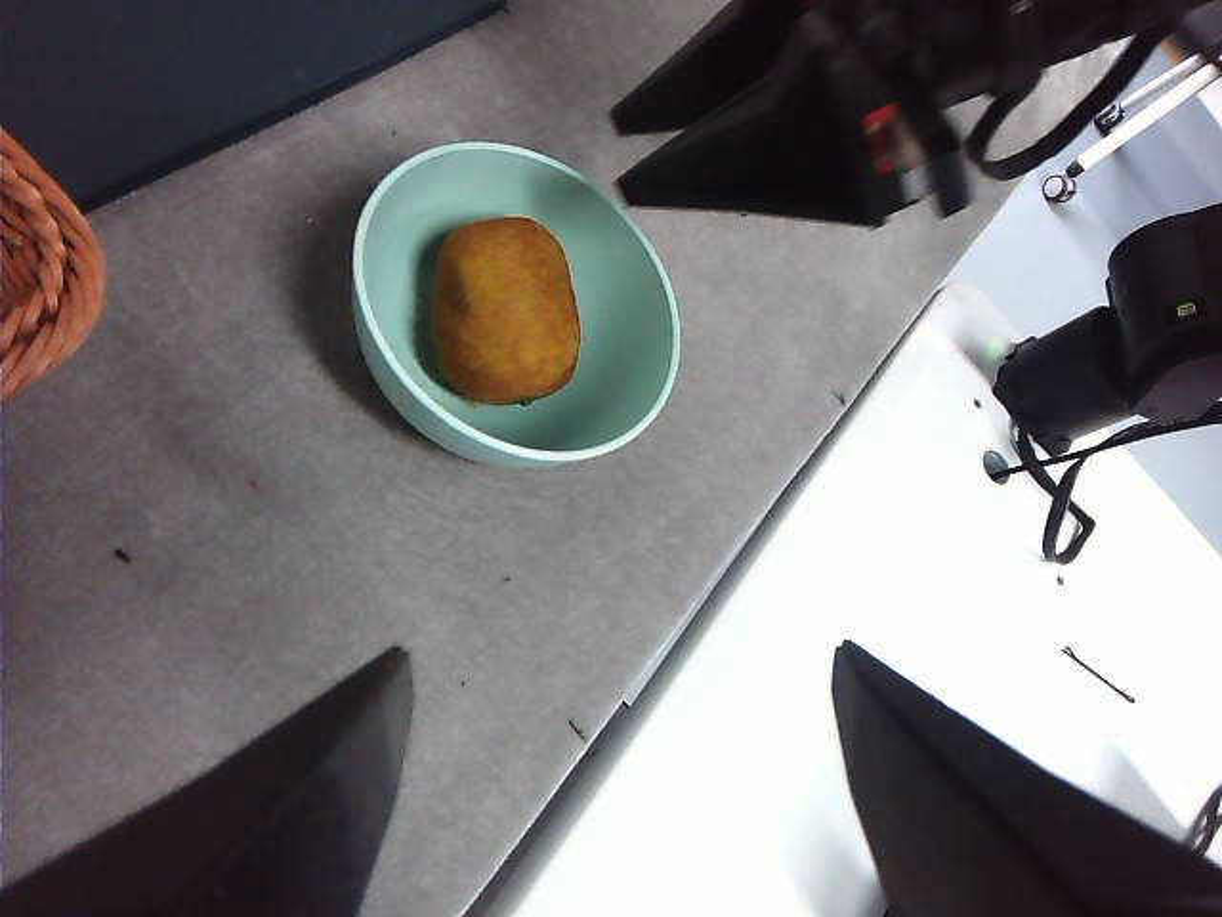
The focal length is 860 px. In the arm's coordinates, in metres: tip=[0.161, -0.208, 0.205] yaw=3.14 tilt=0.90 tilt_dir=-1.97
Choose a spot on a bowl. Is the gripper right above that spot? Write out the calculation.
Bowl: at (451, 186)
Spot straight below the gripper: (373, 789)
Error right in the picture ≈ -0.006 m, after correcting for the viewing angle (in raw pixels, the point is right of the landing spot)
Error up in the picture ≈ 0.202 m
Picture right, in the arm's axes = (cos(yaw), sin(yaw)) = (cos(3.14), sin(3.14)) = (-1.000, 0.002)
Picture up, in the arm's axes = (-sin(yaw), cos(yaw)) = (-0.002, -1.000)
Move = error right × picture right + error up × picture up = -0.006 × (-1.000, 0.002) + 0.202 × (-0.002, -1.000) = (0.006, -0.202) m
New position = tip + move = (0.161, -0.208) + (0.006, -0.202) = (0.167, -0.410) m
Distance to move = √(0.006² + (-0.202)²) = 0.202 m
Lined up (within 0.02 m)? 0.202 ≥ 0.02, so no
